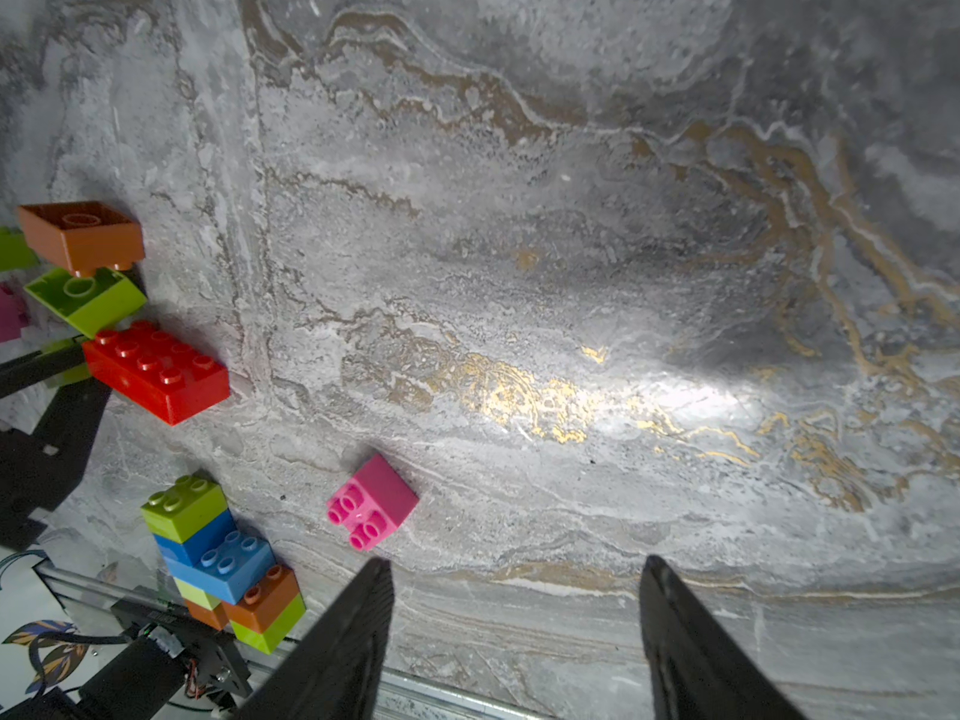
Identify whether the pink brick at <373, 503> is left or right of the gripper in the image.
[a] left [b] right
[a]

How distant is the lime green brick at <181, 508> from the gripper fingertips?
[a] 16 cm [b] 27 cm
[b]

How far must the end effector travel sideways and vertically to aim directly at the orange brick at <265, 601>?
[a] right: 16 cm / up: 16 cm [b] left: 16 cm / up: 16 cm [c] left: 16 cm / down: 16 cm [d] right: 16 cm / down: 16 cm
[c]

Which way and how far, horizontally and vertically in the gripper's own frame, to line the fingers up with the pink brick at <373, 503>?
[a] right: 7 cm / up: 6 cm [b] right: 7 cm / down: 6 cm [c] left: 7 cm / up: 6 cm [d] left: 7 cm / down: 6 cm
[d]

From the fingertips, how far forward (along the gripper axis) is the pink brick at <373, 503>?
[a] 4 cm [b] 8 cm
[b]

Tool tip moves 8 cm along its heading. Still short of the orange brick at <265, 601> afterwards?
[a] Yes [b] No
[a]

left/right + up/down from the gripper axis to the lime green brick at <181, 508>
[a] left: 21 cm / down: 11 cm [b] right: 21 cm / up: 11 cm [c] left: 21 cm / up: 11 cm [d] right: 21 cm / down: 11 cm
[a]

